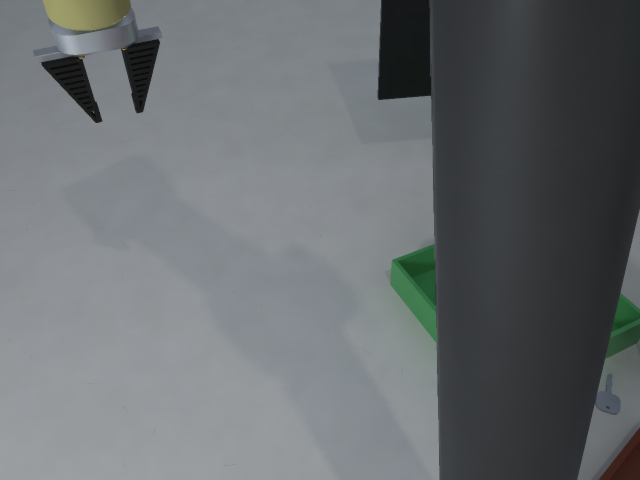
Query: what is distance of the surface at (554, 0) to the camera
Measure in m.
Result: Looks like 0.147 m.
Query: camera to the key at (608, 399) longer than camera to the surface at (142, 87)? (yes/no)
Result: Yes.
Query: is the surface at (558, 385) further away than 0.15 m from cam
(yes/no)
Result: Yes.
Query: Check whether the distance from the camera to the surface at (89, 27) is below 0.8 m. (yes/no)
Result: Yes.
